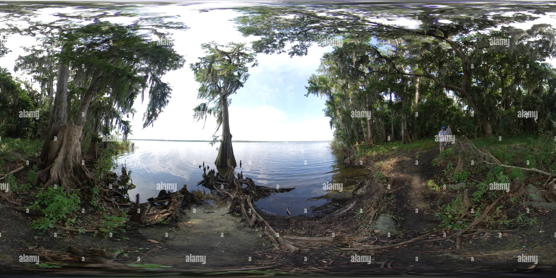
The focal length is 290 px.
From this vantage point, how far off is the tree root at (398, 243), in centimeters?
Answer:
260.9
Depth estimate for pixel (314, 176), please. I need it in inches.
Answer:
111.0
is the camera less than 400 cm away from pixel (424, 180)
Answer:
Yes
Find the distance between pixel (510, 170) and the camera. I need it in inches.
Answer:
112.3
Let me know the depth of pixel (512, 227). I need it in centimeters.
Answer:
260.5
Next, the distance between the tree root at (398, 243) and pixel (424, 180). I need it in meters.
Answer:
0.670
